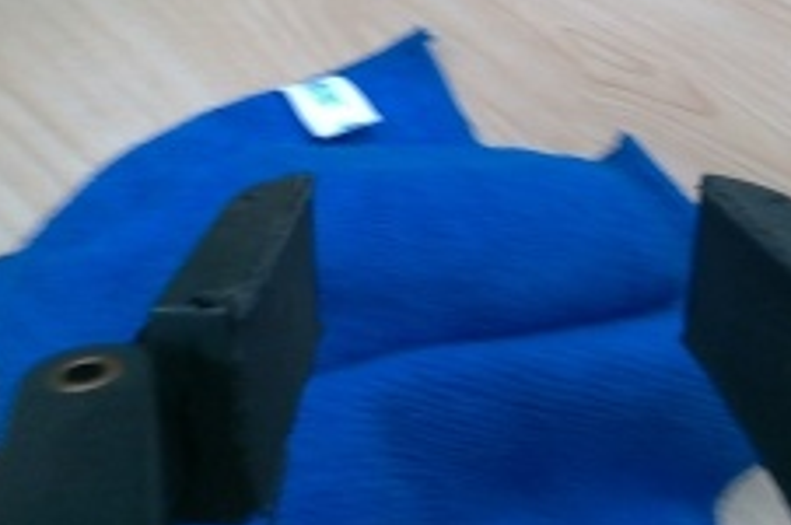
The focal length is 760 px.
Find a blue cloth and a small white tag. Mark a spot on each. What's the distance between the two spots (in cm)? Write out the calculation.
Blue cloth: pixel (519, 453), depth ≈ 17.2 cm
Small white tag: pixel (330, 103), depth ≈ 23.7 cm
Difference across the image ≈ 10.0 cm
Depth difference = 23.7 - 17.2 = 6.5 cm
Total distance = √(difference across the image² + depth difference²) = √(10.0² + 6.5²) = 11.9 cm
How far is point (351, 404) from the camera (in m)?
0.17
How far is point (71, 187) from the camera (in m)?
0.23
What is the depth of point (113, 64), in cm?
26.4
